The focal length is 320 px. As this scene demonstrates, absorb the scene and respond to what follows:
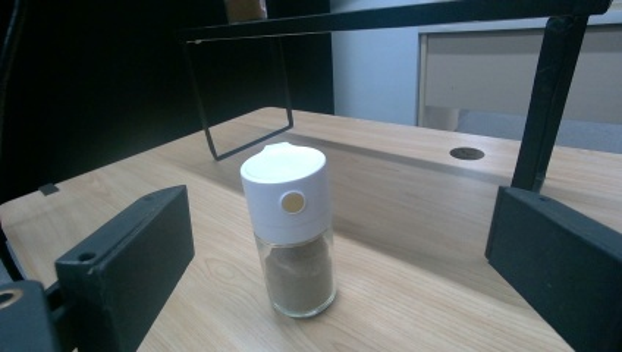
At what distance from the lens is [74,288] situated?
0.061m

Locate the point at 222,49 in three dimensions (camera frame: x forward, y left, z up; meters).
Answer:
(1.201, 0.335, 0.478)

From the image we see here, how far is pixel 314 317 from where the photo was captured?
1.036 feet

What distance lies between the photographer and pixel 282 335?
30.1 centimetres

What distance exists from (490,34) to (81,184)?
1.719 meters

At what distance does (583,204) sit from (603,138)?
5.571 feet

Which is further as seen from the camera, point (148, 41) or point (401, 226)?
point (148, 41)

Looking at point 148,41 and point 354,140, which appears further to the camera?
point 148,41

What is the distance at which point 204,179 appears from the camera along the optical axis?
0.633 metres

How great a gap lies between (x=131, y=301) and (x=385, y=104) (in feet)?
6.692

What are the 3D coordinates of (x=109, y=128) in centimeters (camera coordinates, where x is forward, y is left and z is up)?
(97.4, 61.9, 14.6)

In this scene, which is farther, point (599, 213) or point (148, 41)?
point (148, 41)

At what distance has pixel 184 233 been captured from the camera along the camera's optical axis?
95 millimetres

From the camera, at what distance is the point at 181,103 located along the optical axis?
1.119 metres

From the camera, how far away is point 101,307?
0.204 feet

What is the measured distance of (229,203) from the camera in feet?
1.769

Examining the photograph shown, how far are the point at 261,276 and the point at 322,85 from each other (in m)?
1.587

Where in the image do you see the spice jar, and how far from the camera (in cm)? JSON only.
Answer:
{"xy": [292, 232], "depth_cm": 26.9}
